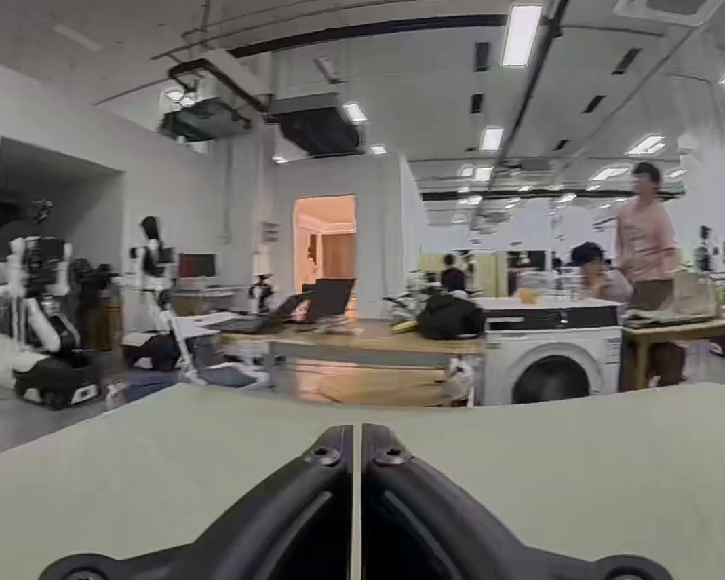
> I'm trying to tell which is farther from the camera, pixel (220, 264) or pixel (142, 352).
pixel (220, 264)
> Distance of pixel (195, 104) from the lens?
16.7 feet
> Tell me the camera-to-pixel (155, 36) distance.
16.7 feet
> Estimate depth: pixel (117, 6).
13.5 feet
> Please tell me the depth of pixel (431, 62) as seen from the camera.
21.8 feet
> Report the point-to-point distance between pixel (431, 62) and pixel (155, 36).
17.2 feet
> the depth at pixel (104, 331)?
13.3 feet
